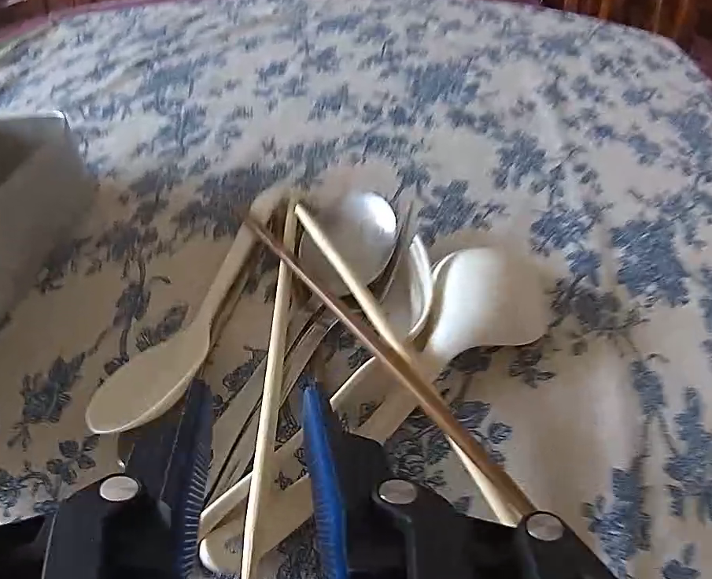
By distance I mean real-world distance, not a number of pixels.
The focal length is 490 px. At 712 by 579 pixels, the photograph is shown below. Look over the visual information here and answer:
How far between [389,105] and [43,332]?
259mm

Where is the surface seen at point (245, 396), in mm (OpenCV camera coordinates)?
(-41, 40, 175)

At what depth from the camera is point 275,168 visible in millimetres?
274

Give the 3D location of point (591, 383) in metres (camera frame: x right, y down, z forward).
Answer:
(0.096, 0.037, 0.177)

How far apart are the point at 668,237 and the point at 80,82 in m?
0.516

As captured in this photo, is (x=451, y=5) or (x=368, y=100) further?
(x=451, y=5)

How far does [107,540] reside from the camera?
6.1cm

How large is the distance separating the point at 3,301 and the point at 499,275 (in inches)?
9.05

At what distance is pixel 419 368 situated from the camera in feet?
0.555

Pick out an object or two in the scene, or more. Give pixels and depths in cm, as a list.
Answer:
- broad white ladle-type spoon (489,299): 17.5 cm
- pale chopstick (273,378): 16.3 cm
- blue-flowered tablecloth (615,189): 26.1 cm
- metal spoon (363,228): 20.6 cm

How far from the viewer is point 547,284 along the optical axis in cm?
21.2

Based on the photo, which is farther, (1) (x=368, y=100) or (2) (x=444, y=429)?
(1) (x=368, y=100)

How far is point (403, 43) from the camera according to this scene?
40.9 centimetres

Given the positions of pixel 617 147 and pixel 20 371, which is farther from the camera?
pixel 617 147

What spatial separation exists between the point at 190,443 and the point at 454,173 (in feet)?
0.723

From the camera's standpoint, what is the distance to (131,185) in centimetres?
26.8

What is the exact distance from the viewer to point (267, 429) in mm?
146

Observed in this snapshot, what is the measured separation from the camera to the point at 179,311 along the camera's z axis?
203 millimetres
